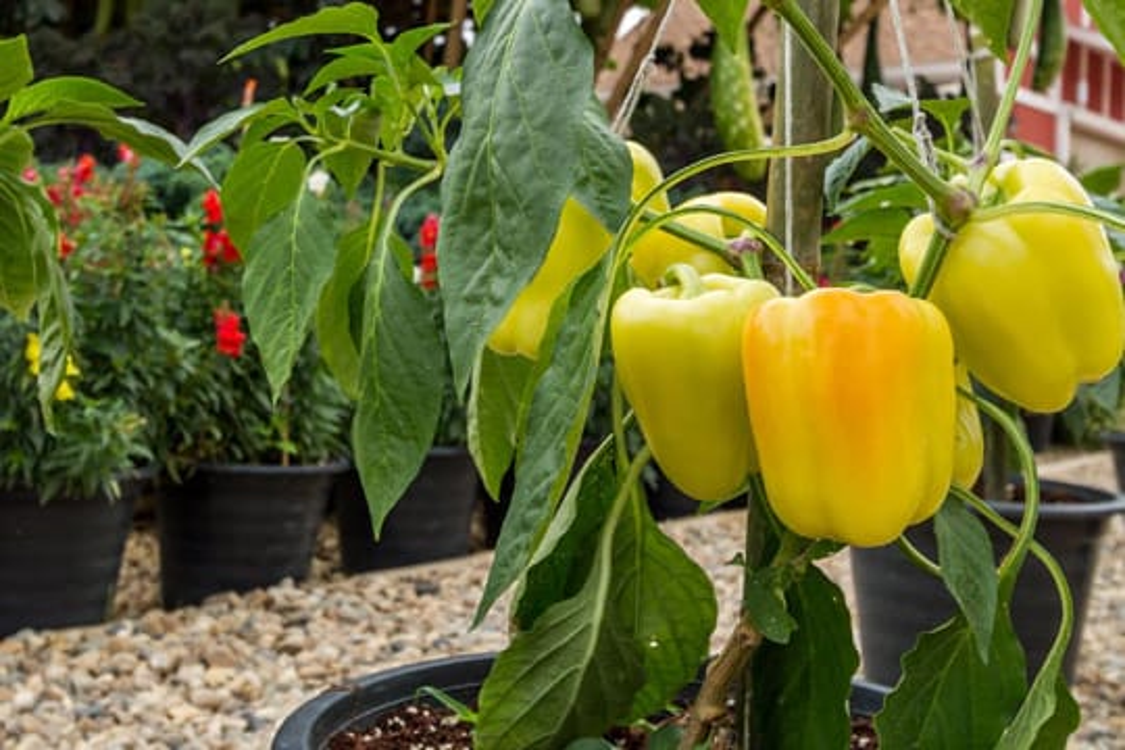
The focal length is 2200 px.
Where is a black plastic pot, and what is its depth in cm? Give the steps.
Position in the image: (240, 528)
Opposite edges: (161, 565), (344, 467)
Apparent size = √((344 − 161)² + (565 − 467)²) = 208 px
True size ≈ 30.1 cm
Depth = focal length × true size ÷ apparent size = 2200 × 30.1 ÷ 208 = 318.4 cm
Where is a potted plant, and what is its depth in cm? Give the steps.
Position in the image: (240, 440)
Opposite edges: (211, 190), (248, 586)
Apparent size = √((248 − 211)² + (586 − 190)²) = 398 px
True size ≈ 58.0 cm
Depth = focal length × true size ÷ apparent size = 2200 × 58.0 ÷ 398 = 320.6 cm
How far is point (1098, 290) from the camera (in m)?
1.625
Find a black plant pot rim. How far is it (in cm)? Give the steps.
Position in the image: (271, 467)
Opposite edges: (196, 469), (346, 467)
Apparent size = √((346 − 196)² + (469 − 467)²) = 150 px
True size ≈ 21.6 cm
Depth = focal length × true size ÷ apparent size = 2200 × 21.6 ÷ 150 = 316.8 cm
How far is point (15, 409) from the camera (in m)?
2.917
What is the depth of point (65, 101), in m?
1.756
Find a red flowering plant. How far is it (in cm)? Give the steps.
Position in the image: (238, 369)
Opposite edges: (186, 213), (276, 463)
Apparent size = √((276 − 186)² + (463 − 213)²) = 266 px
True size ≈ 39.1 cm
Depth = focal length × true size ÷ apparent size = 2200 × 39.1 ÷ 266 = 323.4 cm
